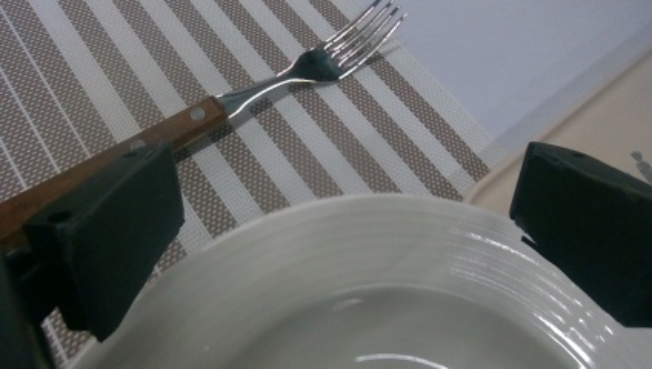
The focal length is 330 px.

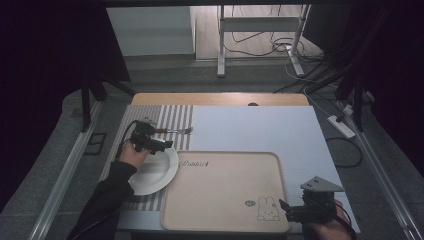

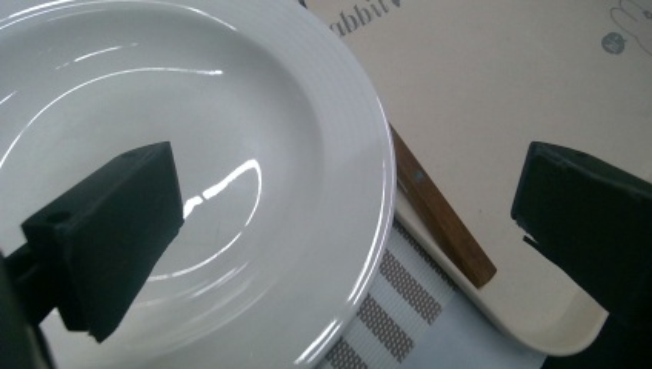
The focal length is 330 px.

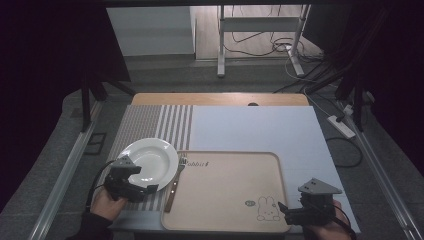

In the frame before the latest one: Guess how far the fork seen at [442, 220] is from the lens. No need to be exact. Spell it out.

seventeen centimetres

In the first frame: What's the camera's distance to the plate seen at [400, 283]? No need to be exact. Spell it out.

eleven centimetres

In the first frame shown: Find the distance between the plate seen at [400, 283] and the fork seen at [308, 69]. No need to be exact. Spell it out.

eleven centimetres

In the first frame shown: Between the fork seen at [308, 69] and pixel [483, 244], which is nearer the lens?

pixel [483, 244]

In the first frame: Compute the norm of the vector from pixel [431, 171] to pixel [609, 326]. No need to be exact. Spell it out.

eight centimetres

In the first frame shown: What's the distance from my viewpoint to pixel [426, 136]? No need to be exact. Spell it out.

seventeen centimetres

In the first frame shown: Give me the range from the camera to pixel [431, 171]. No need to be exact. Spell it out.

sixteen centimetres

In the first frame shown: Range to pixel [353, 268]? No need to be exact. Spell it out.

eleven centimetres

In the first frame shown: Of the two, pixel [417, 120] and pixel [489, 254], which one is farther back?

pixel [417, 120]

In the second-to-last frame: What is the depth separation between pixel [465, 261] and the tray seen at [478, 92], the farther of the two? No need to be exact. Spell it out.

six centimetres

